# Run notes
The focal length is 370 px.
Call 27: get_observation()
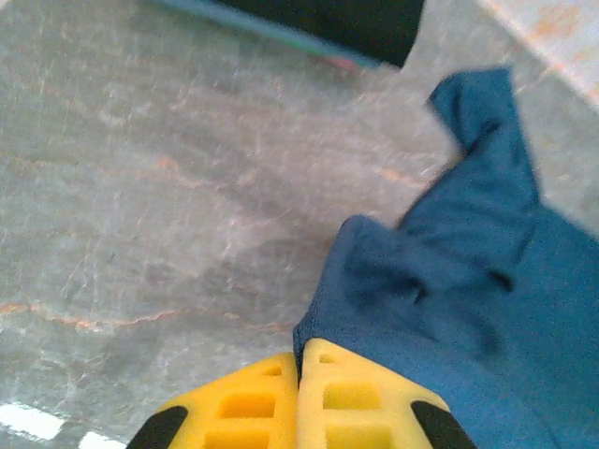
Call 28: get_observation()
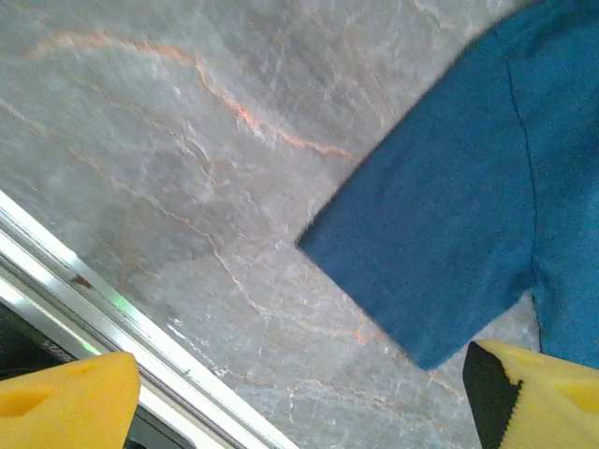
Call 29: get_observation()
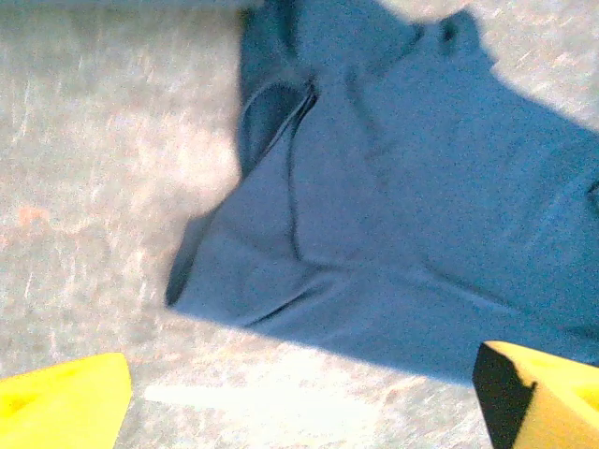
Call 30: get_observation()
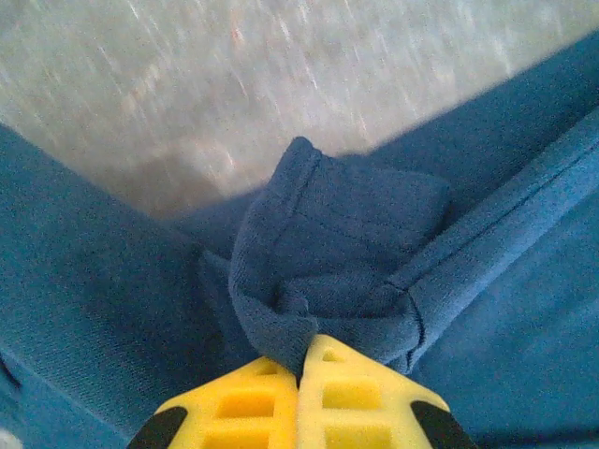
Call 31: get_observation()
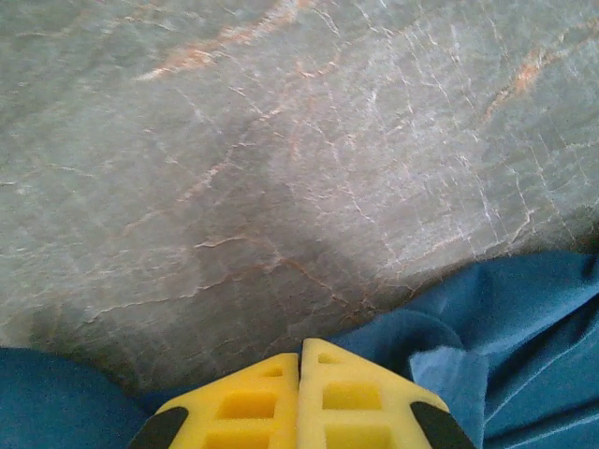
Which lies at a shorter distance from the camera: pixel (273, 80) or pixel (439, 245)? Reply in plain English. Should be pixel (273, 80).
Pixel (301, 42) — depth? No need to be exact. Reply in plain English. It's roughly 164 mm from the lens.
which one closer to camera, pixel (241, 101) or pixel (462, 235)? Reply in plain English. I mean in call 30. The closer one is pixel (462, 235).
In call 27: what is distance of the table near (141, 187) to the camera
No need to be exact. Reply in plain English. Somewhere near 319 mm.
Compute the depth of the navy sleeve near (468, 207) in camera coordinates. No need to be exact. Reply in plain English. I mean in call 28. Around 285 mm.
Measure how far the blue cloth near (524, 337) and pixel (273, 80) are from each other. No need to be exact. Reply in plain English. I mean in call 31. The distance is about 182 mm.
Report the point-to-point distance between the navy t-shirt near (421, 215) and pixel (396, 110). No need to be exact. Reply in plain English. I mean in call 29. About 102 mm.
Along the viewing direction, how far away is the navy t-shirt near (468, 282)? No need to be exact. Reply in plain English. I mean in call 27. Its depth is about 406 mm.
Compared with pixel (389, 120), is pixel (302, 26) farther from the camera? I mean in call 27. nope
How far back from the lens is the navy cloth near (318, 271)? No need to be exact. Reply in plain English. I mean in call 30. About 144 mm.
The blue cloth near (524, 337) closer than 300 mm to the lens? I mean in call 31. yep
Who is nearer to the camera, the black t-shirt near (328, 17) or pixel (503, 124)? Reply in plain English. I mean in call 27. the black t-shirt near (328, 17)
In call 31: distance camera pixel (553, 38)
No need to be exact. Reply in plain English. Roughly 181 mm from the viewpoint.
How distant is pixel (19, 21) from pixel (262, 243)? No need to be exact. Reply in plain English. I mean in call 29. That's roughly 234 mm.
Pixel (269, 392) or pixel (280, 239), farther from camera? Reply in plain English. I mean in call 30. Pixel (280, 239) is farther.
